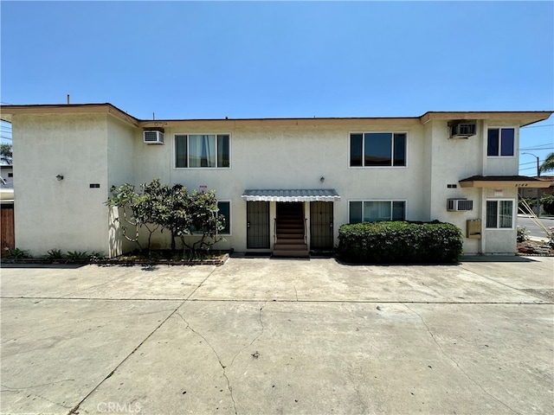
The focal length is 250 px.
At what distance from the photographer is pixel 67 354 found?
3.96 meters

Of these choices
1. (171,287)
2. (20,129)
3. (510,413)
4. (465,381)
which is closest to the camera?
(510,413)

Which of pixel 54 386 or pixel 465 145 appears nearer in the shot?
pixel 54 386

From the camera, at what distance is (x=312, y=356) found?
3.89 metres

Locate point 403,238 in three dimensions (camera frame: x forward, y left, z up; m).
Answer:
(9.68, -4.90, -1.19)

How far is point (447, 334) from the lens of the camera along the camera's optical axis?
4.62m

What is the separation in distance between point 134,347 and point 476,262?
1206 centimetres

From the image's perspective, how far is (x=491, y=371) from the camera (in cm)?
359

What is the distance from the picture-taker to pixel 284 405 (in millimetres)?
2934

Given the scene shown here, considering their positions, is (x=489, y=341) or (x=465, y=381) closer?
(x=465, y=381)

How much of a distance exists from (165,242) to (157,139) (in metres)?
4.85

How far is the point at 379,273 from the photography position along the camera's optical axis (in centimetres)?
855

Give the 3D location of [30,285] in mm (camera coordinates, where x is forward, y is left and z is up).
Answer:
(7266, 7138, -2271)

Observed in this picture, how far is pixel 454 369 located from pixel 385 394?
4.28 ft

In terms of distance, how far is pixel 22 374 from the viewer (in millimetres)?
3469

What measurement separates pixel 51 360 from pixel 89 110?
9.35 meters

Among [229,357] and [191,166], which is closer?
[229,357]

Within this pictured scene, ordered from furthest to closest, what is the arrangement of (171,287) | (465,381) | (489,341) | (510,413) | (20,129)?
(20,129) > (171,287) > (489,341) > (465,381) > (510,413)

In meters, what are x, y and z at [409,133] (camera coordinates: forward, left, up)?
(11.68, -6.19, 3.45)

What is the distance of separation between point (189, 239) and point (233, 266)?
3692 mm

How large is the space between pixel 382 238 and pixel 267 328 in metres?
6.58

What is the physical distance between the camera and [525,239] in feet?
46.5

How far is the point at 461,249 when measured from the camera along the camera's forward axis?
1006 cm
